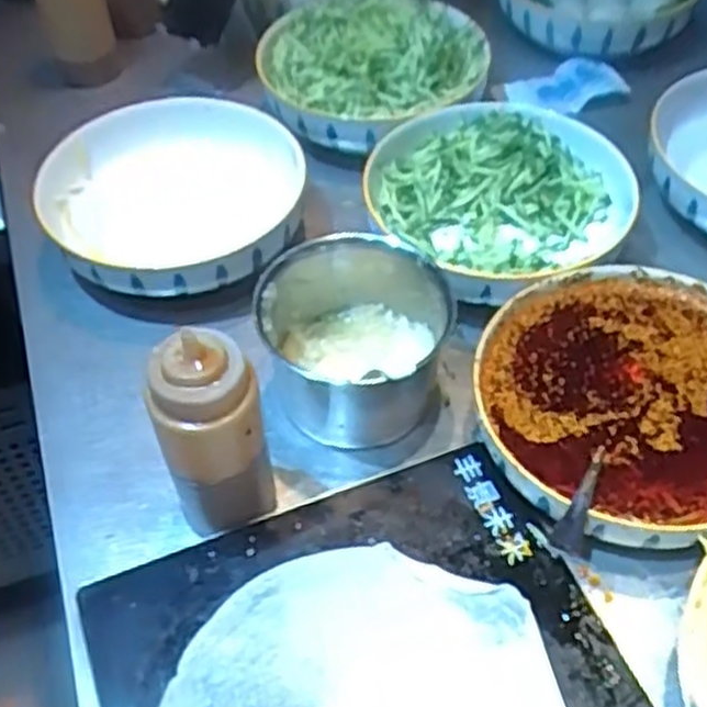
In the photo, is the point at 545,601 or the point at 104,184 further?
the point at 104,184

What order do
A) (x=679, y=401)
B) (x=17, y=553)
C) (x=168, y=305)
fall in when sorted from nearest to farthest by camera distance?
(x=679, y=401), (x=168, y=305), (x=17, y=553)

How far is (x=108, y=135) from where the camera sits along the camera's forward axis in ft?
2.780

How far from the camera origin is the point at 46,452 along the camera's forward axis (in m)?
0.663

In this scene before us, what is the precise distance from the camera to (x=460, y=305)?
0.700 meters

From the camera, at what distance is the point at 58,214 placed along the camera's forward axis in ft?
2.648

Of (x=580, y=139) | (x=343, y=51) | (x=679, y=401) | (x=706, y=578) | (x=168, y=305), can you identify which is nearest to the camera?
(x=706, y=578)

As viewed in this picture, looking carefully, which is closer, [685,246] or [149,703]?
[149,703]

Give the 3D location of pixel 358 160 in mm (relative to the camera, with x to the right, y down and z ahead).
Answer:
(5, -189, 865)

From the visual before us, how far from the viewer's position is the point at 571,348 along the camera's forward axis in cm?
65.6

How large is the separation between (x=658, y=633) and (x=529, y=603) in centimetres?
9.0

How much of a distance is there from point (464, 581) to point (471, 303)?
0.237 metres

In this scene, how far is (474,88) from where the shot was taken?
2.924 ft

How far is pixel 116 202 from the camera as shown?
0.840 metres

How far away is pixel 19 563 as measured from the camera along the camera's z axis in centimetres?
121.1

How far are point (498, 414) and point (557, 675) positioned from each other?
183 mm

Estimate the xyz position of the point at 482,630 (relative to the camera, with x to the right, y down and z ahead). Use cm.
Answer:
(8.0, 17.1, 53.2)

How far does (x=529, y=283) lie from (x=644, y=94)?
0.426 meters

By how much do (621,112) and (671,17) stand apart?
0.117m

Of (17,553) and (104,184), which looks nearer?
(104,184)

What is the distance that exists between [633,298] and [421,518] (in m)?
0.250

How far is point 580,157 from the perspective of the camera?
811 mm

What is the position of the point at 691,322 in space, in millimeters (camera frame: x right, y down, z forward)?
(258, -24, 663)
